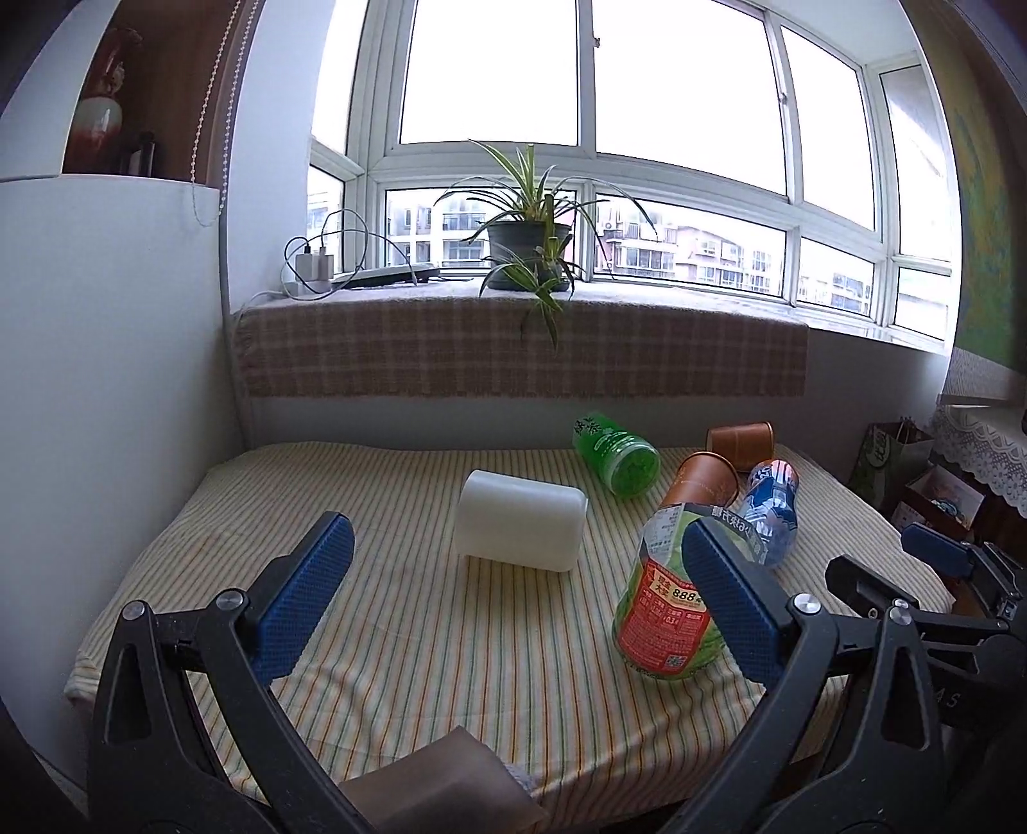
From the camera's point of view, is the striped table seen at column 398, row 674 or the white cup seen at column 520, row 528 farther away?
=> The white cup
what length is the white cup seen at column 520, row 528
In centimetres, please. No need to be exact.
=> About 10 cm
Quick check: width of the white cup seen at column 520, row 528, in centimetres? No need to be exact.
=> About 7 cm
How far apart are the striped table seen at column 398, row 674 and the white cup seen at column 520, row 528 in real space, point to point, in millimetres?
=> About 141 mm
